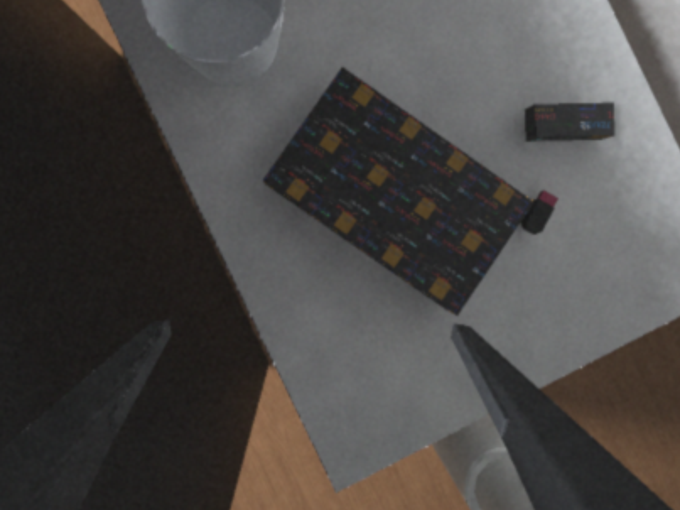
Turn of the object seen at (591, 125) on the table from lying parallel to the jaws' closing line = 3°
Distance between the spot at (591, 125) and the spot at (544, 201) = 10.0 cm
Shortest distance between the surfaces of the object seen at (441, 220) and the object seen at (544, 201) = 1.4 cm
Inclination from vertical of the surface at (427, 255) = 90°
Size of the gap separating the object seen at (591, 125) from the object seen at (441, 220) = 6.7 cm
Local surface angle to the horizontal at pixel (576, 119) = 0°
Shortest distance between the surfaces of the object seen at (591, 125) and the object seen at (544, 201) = 5.9 cm
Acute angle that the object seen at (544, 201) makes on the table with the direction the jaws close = 62°
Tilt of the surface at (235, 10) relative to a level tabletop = 0°
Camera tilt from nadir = 6°
